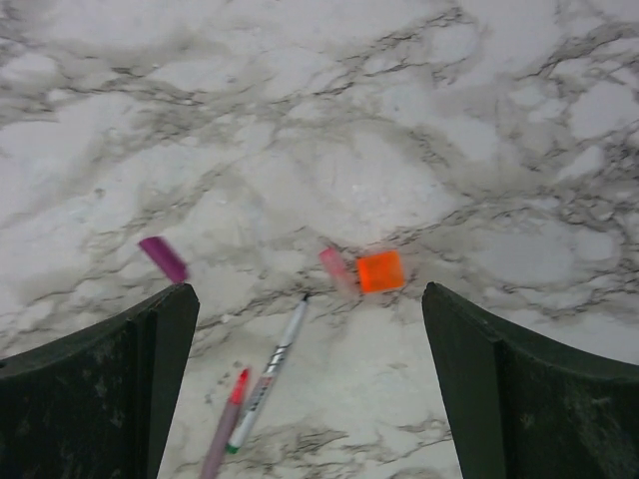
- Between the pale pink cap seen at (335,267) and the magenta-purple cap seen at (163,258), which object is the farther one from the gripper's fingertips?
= magenta-purple cap
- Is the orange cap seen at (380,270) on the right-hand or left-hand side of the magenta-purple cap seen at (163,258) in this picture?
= right
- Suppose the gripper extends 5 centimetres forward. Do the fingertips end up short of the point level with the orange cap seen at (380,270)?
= yes
